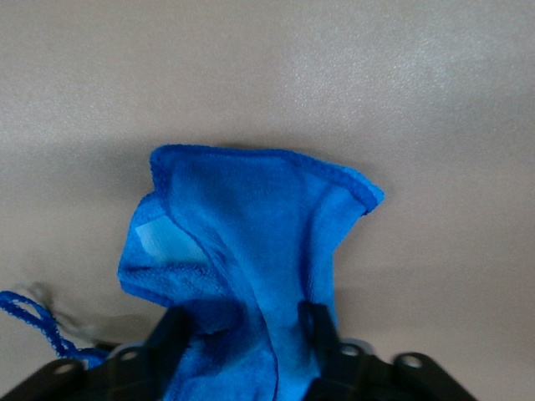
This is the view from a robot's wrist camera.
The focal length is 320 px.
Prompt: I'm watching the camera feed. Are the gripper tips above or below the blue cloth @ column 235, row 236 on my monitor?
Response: below

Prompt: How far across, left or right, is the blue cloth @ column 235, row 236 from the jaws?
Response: left: 0.3cm

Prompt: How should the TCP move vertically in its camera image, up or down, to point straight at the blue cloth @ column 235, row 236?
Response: up

